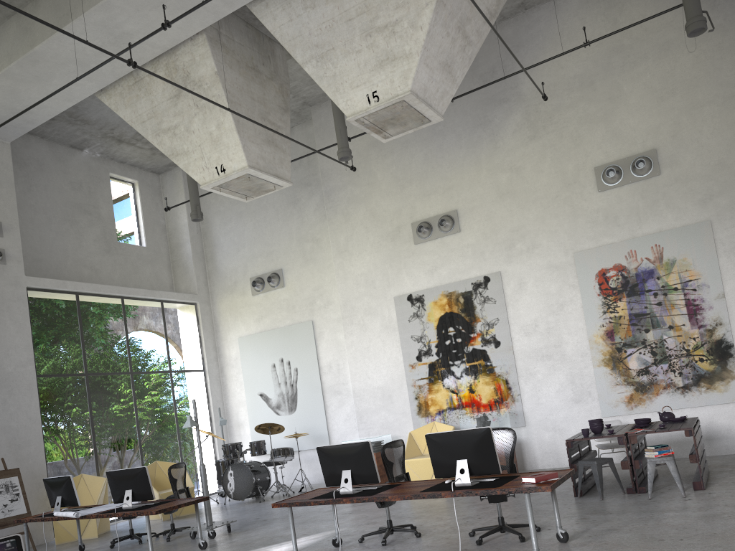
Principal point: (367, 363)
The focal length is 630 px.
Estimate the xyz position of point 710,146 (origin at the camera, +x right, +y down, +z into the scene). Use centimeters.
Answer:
(564, -357, 1038)

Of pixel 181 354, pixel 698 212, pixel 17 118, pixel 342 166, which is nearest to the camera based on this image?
pixel 698 212

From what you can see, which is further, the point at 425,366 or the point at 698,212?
the point at 425,366

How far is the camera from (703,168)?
10.4m

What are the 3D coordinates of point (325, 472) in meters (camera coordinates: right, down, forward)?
(-0.47, 1.23, 7.12)

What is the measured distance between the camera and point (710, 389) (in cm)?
1041

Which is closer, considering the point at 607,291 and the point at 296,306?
the point at 607,291

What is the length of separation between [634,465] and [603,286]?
13.5 ft

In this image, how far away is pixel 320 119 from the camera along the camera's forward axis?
14240mm

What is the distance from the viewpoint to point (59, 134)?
45.7ft

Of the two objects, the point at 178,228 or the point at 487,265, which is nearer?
the point at 487,265

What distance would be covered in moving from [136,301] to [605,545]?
31.2m

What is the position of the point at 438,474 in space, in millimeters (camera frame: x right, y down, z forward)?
(730, 1140, 6445)

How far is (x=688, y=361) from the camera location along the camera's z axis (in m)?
10.6

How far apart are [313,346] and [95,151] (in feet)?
22.8

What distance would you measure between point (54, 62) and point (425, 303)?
7725mm

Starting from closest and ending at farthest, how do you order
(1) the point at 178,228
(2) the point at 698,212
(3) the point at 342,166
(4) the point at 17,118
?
(2) the point at 698,212
(4) the point at 17,118
(3) the point at 342,166
(1) the point at 178,228

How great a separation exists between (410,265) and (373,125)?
3.88 m

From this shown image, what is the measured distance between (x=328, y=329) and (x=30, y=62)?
7.62 m

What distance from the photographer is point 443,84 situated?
952 centimetres

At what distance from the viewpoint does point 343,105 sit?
9.44 metres

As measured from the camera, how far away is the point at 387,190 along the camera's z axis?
44.0 feet

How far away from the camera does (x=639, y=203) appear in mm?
10936
